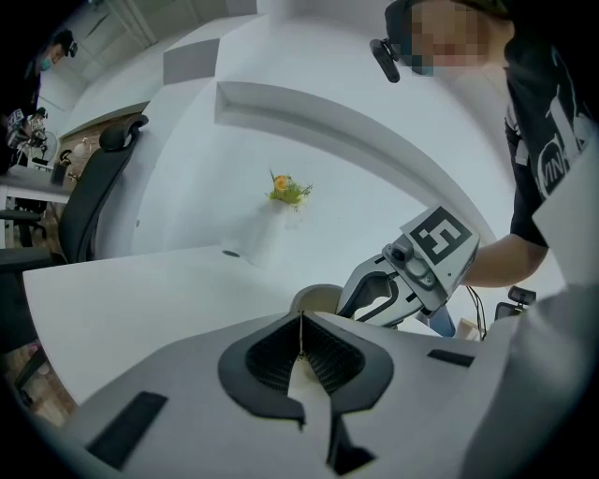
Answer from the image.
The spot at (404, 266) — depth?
15.1 cm
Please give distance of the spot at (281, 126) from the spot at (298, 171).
26.9 cm
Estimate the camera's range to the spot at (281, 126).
59.1 cm
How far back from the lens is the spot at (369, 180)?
63.8 cm
